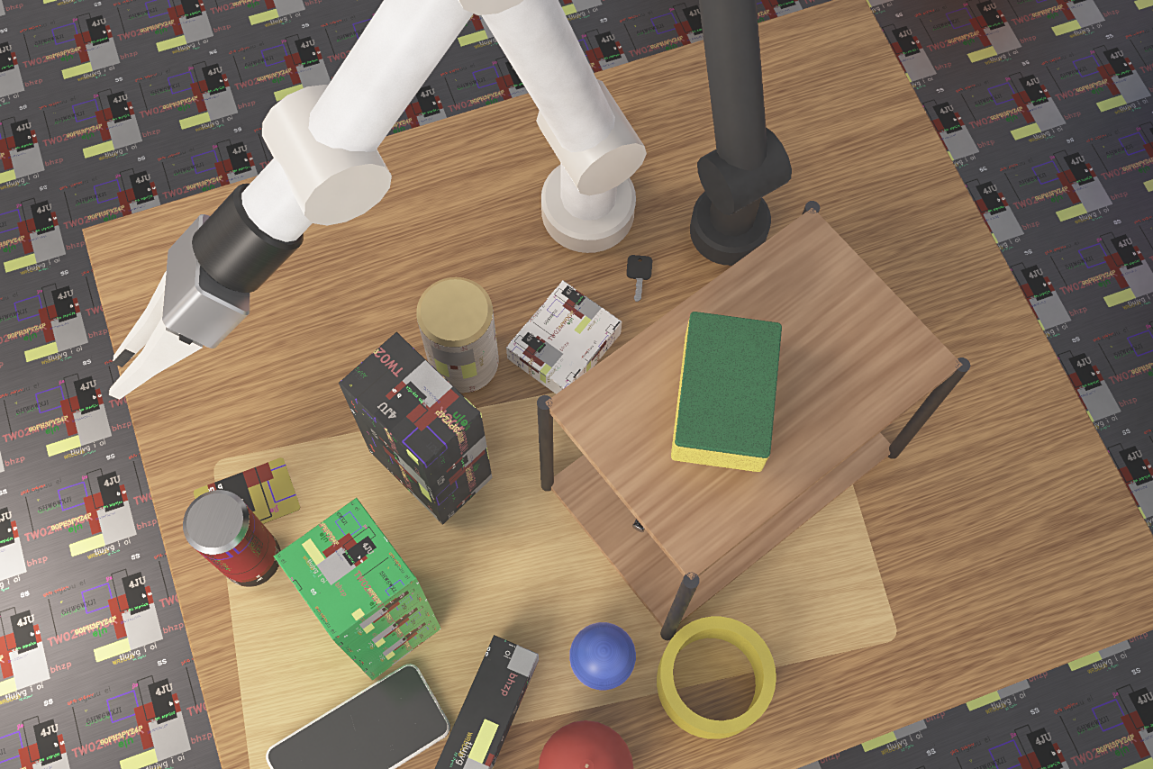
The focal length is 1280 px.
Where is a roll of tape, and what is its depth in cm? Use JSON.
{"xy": [748, 648], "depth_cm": 109.7}
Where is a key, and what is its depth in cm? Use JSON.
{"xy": [639, 272], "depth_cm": 125.2}
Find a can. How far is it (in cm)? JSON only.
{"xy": [459, 332], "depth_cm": 109.8}
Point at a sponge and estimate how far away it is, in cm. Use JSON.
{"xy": [727, 392], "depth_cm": 93.1}
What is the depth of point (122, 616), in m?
1.859
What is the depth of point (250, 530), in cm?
103.6
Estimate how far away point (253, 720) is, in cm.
110.0
